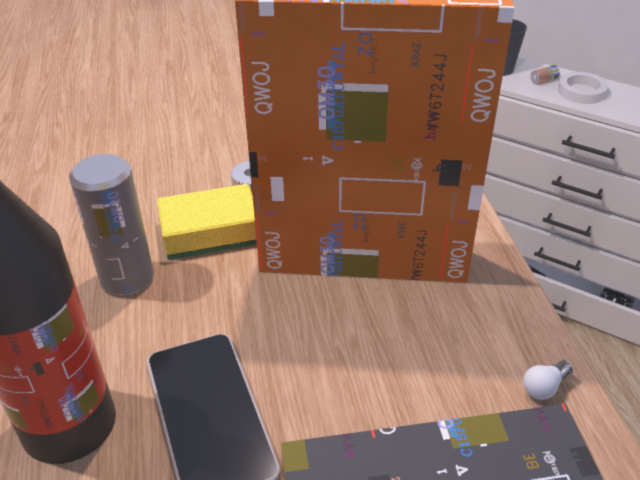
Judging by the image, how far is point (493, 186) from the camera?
6.135ft

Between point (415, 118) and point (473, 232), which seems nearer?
point (415, 118)

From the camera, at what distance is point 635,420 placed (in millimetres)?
1707

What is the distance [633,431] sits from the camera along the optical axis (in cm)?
168.4

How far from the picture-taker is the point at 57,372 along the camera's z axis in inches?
19.87

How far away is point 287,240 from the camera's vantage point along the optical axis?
2.276 feet

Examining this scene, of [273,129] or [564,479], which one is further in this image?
[273,129]

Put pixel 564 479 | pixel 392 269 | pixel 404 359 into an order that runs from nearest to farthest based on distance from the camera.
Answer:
pixel 564 479 < pixel 404 359 < pixel 392 269

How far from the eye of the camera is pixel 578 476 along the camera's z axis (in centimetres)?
54.0

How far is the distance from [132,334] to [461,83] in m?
0.364

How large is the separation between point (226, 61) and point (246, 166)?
11.65 inches

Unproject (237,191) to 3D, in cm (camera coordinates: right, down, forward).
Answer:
(-8.7, -5.1, 77.0)

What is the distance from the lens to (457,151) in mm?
611

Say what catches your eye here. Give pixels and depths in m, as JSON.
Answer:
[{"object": "sponge", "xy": [207, 221], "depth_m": 0.733}, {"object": "can", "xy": [112, 223], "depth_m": 0.640}]

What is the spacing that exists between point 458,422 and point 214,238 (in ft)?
1.006

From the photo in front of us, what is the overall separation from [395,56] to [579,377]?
313mm

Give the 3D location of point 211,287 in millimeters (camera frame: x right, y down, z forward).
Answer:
(-106, 46, 710)

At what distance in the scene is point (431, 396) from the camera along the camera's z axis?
610mm
